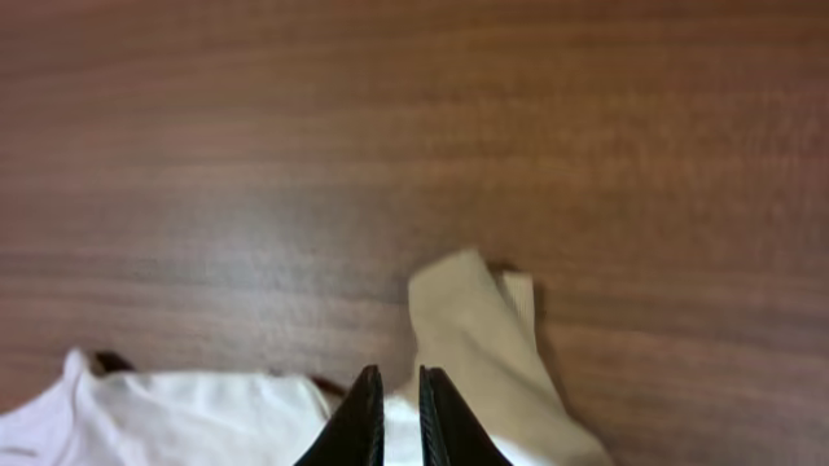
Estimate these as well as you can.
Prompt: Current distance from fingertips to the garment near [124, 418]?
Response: 18cm

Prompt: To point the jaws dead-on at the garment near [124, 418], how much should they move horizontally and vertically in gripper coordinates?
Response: left 14cm; down 9cm

